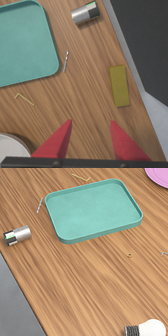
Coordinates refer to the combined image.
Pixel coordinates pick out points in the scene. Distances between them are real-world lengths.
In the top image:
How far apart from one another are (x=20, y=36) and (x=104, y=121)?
323 mm

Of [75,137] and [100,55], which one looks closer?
[100,55]

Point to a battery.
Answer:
(85,12)

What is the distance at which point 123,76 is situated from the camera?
0.32m

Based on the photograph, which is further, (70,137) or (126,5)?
(126,5)

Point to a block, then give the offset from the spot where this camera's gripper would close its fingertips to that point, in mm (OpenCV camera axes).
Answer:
[119,85], offset (86, -35, 206)

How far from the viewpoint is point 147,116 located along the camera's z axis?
0.37 meters

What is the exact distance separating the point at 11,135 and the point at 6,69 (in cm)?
18.1

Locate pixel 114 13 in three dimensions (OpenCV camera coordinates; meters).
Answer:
(0.261, -0.603, 1.064)

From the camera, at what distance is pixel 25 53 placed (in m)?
0.34

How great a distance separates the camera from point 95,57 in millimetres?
334

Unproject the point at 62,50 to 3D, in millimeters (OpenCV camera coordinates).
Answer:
(-55, -88, 334)

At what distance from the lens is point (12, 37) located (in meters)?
0.33

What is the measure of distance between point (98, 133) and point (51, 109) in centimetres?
16.0

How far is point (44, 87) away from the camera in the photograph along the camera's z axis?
0.36m

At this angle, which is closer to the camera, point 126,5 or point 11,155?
point 11,155

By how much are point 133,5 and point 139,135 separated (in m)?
0.68

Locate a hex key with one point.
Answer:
(24,97)

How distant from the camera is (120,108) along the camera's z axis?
36.6cm

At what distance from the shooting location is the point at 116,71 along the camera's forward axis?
1.045ft

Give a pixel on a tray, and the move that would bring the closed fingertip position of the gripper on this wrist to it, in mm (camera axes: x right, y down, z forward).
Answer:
(15,45), offset (-181, -139, 213)
